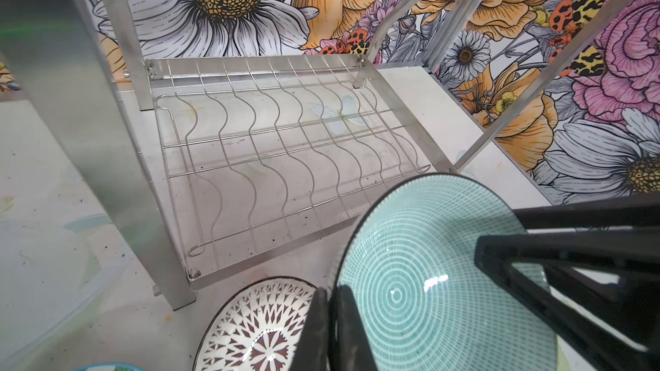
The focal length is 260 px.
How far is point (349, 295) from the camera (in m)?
0.087
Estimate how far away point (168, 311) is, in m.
0.250
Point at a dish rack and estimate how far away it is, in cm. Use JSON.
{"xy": [292, 137], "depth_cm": 42.5}
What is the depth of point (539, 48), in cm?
56.5
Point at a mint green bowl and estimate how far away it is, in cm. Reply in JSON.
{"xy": [454, 337], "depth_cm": 13.4}
